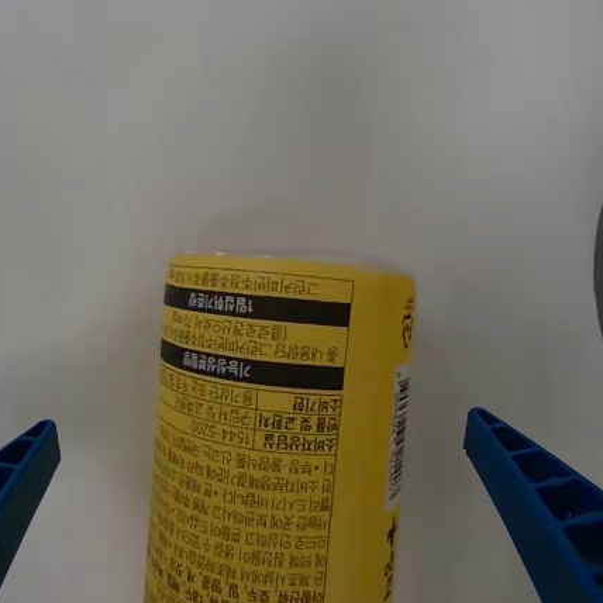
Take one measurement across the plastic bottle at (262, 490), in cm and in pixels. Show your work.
True size ≈ 5.8 cm
Edge pixels: (152, 483), (400, 499)
Size in the image = √((400 − 152)² + (499 − 483)²) = 249 px
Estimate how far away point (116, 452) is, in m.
0.171
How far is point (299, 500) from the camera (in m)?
0.114
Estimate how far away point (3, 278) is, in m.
0.166
